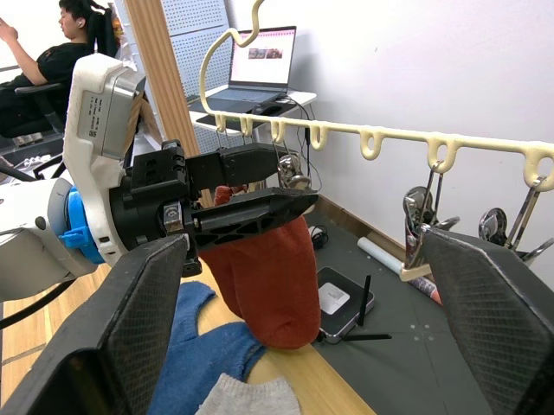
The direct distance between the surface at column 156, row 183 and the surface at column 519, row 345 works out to 6.4 inches.
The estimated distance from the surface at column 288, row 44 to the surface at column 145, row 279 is 51.8 inches.
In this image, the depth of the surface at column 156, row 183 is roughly 6.9 inches.
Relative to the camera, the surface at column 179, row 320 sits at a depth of 16.2 inches.
